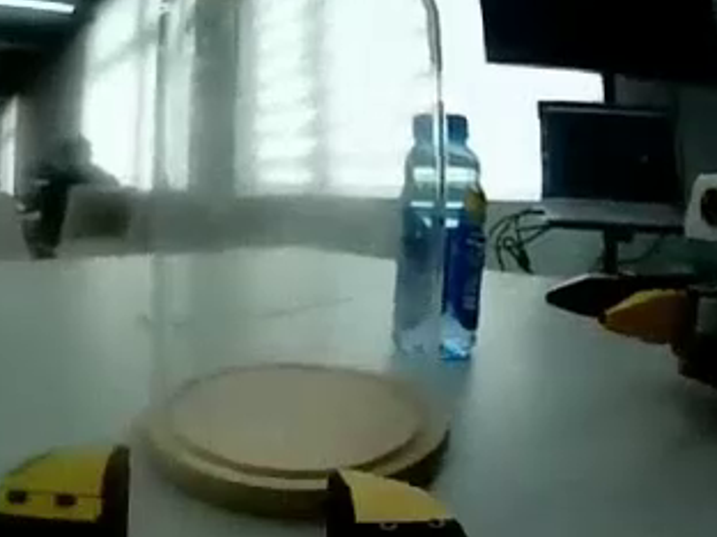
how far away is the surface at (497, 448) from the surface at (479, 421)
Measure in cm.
3.9 cm
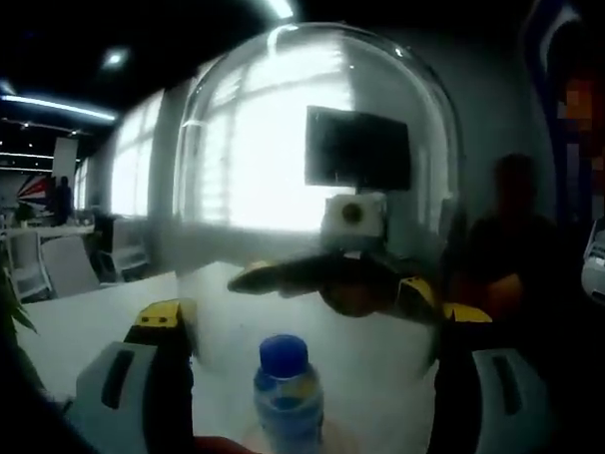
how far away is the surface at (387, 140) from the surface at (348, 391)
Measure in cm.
113.5 cm
